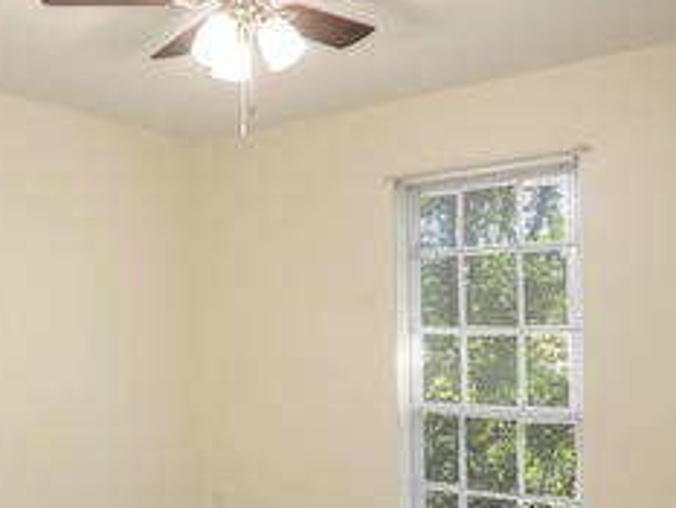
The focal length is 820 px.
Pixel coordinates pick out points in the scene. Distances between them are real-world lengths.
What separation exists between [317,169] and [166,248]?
0.94 metres

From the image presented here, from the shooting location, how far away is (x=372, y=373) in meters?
4.03

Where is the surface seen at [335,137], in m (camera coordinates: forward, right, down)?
(4.20, -0.04, -0.57)

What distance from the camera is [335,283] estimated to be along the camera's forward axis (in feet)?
13.7

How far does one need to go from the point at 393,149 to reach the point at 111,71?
1.39 meters

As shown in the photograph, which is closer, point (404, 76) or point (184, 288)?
point (404, 76)

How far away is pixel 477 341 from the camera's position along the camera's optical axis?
393 centimetres

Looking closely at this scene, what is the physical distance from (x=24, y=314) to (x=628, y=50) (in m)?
2.73

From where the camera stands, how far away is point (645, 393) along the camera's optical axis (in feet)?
11.3

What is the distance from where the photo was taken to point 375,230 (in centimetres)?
407

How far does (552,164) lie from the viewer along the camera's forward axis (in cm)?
372

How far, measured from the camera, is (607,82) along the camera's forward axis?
3559 millimetres

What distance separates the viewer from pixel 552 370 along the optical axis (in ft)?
12.3

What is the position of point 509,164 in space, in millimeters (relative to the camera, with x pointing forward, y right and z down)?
(3766, 701, -378)

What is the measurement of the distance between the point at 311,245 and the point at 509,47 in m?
1.38

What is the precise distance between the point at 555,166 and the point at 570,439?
45.6 inches

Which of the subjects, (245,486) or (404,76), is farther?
(245,486)

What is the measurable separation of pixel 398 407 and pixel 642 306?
44.7 inches

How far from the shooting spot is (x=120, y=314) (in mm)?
4097

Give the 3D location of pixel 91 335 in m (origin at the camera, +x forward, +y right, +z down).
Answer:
(3.91, -1.23, 0.40)

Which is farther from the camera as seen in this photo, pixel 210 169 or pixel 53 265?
pixel 210 169
